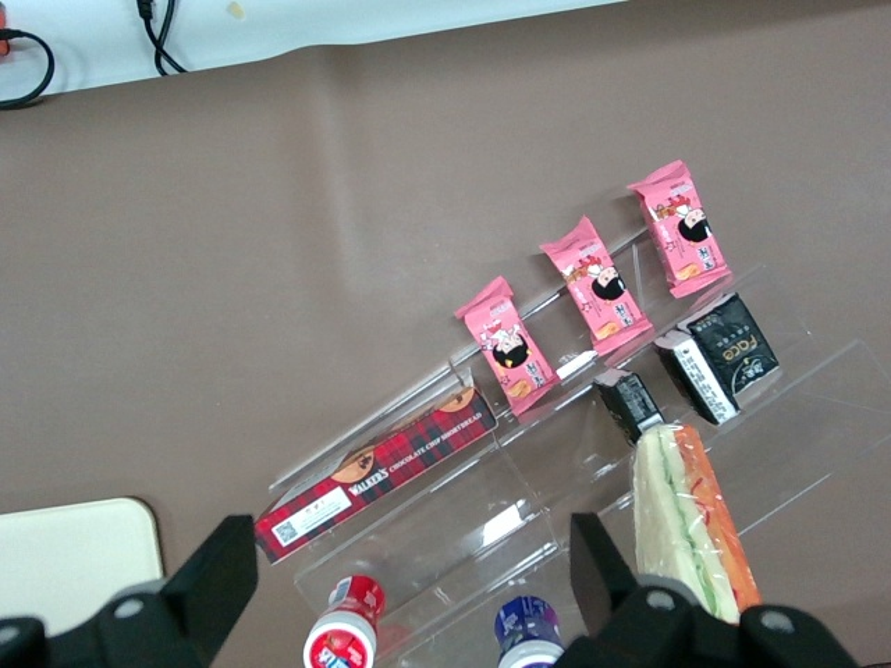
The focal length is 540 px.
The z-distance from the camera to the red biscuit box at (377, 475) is 468 millimetres.
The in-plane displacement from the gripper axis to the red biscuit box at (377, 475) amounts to 56 millimetres left and 109 millimetres down.
